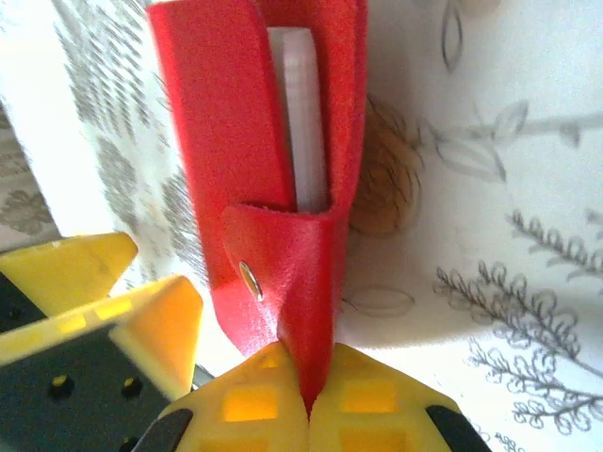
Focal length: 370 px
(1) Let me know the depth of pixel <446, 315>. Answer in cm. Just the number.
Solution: 7.6
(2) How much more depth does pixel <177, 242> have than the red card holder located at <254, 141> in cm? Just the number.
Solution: 10.5
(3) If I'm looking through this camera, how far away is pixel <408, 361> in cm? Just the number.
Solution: 8.8
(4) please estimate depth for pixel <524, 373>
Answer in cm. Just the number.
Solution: 6.7
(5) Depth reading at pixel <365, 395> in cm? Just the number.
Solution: 7.1
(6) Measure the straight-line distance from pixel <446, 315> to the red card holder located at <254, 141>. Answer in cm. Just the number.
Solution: 5.2
